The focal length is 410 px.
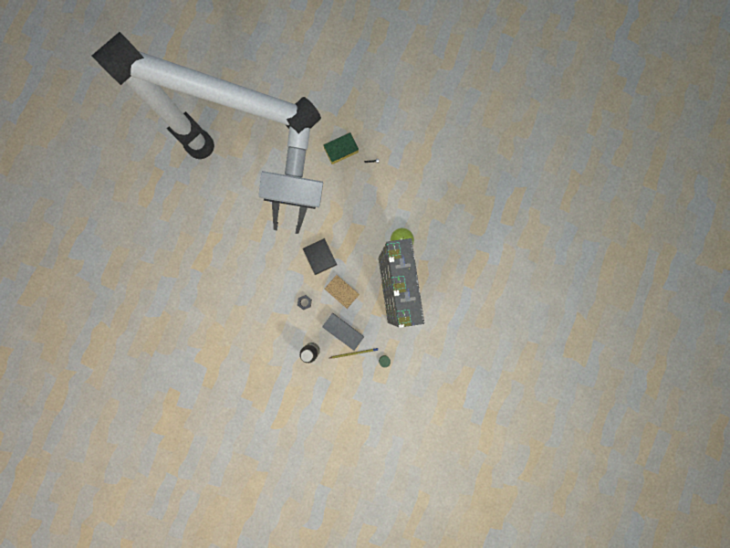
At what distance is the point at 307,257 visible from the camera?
1.211 metres

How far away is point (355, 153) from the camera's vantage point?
1.266 metres

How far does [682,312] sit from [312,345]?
1124 mm

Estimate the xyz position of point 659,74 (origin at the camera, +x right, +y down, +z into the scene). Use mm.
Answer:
(944, -640, 1324)

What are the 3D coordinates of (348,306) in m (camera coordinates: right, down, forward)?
(-0.049, 0.095, 1.206)

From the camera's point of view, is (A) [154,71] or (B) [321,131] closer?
(A) [154,71]

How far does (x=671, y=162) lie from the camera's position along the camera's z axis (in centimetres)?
130.0

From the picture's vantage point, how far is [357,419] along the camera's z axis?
120.3 cm

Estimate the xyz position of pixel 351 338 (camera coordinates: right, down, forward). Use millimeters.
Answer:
(-38, 183, 1176)

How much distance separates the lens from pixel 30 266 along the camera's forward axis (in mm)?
1209

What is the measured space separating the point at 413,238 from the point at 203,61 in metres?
0.851

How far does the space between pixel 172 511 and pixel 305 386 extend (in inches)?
19.85

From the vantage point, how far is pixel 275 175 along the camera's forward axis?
0.981m

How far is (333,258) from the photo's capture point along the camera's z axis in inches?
47.76

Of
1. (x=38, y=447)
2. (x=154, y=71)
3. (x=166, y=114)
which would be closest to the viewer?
(x=154, y=71)

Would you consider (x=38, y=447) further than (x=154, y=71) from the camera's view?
Yes

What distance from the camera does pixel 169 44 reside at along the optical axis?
127.9 centimetres

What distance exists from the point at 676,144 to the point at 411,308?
107.3cm

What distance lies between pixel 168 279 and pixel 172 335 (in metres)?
0.167

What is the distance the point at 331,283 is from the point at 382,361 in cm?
27.0

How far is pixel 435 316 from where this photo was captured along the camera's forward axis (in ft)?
4.053

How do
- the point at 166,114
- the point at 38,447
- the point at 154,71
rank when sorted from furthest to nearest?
1. the point at 38,447
2. the point at 166,114
3. the point at 154,71
